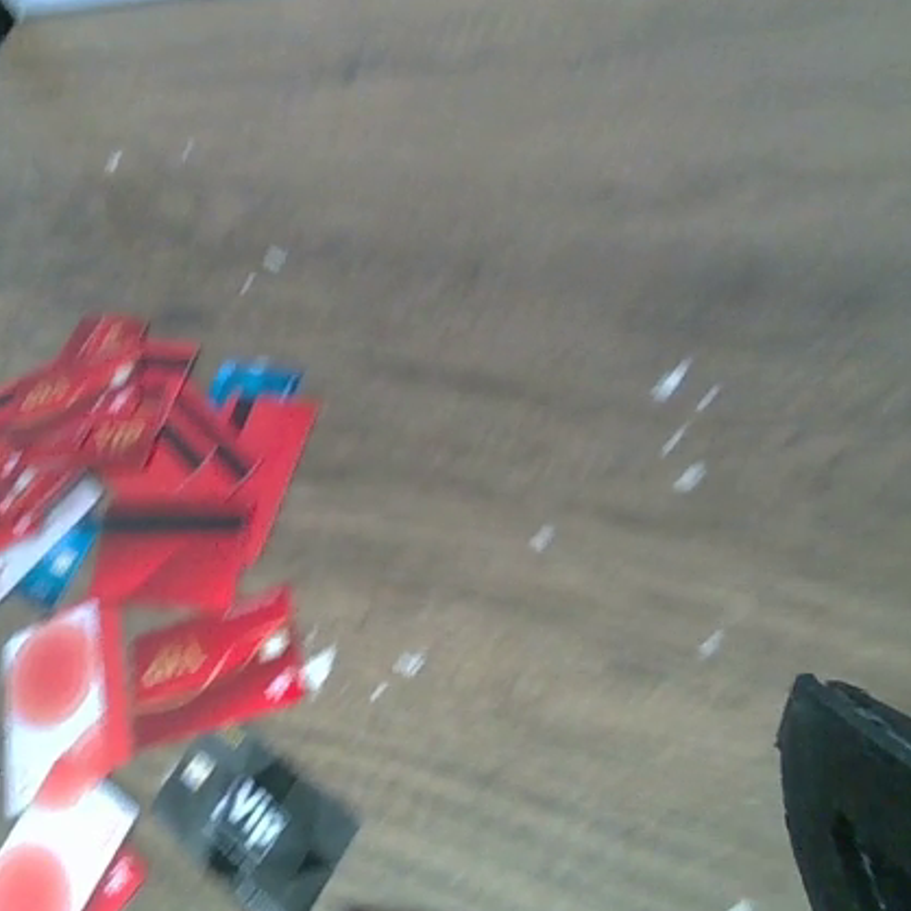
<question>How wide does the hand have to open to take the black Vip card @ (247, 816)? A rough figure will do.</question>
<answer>0.05 m</answer>
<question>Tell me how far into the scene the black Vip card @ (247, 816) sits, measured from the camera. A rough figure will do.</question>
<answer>0.35 m</answer>
